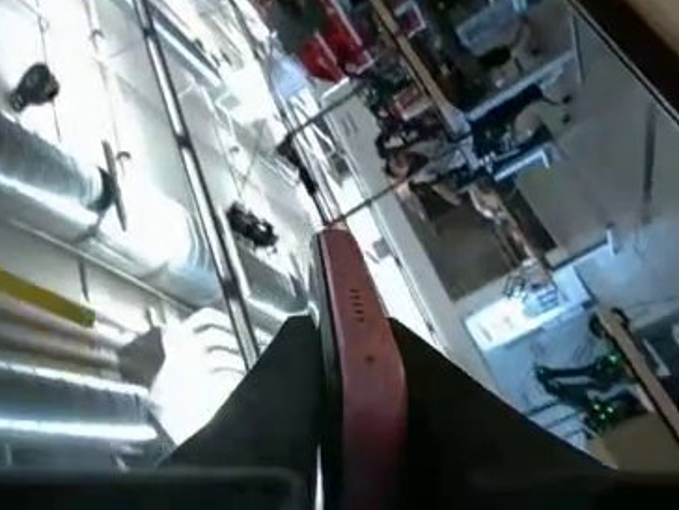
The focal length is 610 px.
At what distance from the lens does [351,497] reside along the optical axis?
7.6cm

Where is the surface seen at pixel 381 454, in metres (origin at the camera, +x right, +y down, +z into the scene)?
(0.005, 0.025, 0.076)

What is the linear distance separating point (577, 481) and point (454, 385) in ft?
0.13

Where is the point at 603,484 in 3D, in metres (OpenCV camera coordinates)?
(0.016, 0.014, 0.037)

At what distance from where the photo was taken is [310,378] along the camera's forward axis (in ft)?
0.26

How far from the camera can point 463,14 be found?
410.5 cm

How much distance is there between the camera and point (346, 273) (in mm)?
107

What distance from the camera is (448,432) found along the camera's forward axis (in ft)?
0.22

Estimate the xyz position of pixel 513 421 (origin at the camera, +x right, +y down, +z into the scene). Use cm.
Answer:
(1.9, 1.9, 7.0)

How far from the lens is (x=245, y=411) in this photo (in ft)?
0.23

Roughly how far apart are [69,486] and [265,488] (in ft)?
0.04

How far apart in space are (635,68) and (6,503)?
17.90 inches

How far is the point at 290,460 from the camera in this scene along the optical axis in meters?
0.06

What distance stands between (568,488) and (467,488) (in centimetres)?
1.9

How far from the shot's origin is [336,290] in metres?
0.10

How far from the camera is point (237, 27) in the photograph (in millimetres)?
5182

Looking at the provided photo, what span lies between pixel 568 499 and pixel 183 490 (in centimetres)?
2.5
